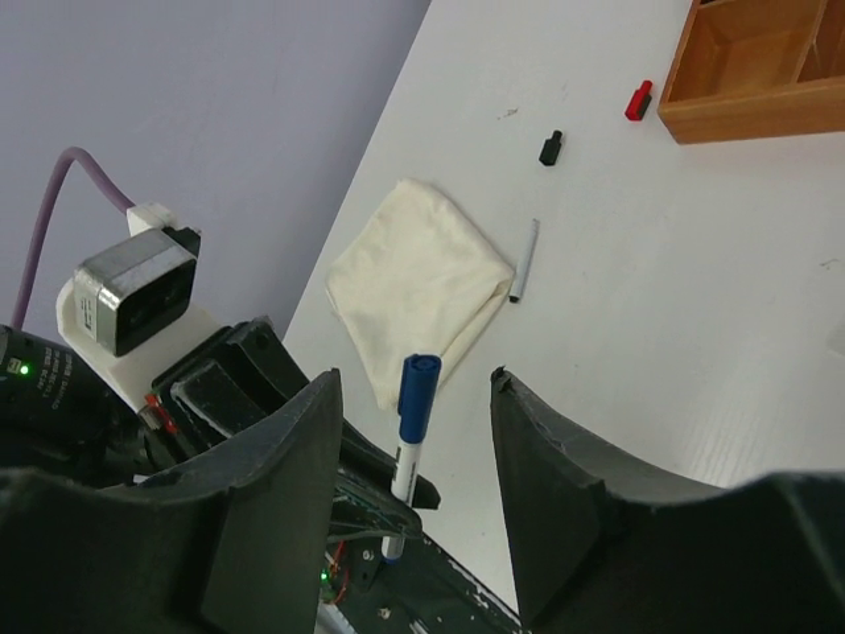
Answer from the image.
| lateral gap from the gripper to the white pen @ <523, 267> (millimeters; use signs: + is right) | 96 |
| the white pen @ <523, 267> offset from the gripper tips along pointing direction (millimeters) | 257 |
| gripper advance to level with the blue cap (millimeters) | 14 |
